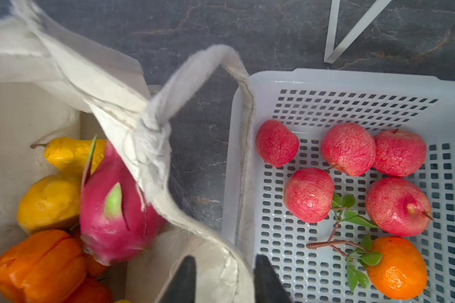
1. A stop to keep the small yellow fruit located at (48, 208) from being shoved away by the gripper should go on which side of the small yellow fruit located at (48, 208), left or right, in the camera's view?
[A] right
[B] left
B
2. Calling sorted(objects, key=lambda o: o.y) on pixel coordinates with y pointing down, which is last, the bumpy orange fruit located at (398, 276) or the small yellow fruit located at (48, 208)?
[A] the small yellow fruit
[B] the bumpy orange fruit
B
3. During a right-to-left gripper sweep in the camera's view, is the pink dragon fruit located at (122, 223) reached after or before the gripper's present spot?
[A] after
[B] before
A
4. In a horizontally mirrored copy of this shot, the pink dragon fruit located at (122, 223) sits on which side of the small yellow fruit located at (48, 208), right or left?
[A] left
[B] right
A
5. If you stood in front of the camera facing into its lens, which hand would be on the side of the bumpy orange fruit located at (398, 276): right or left?
[A] right
[B] left
B
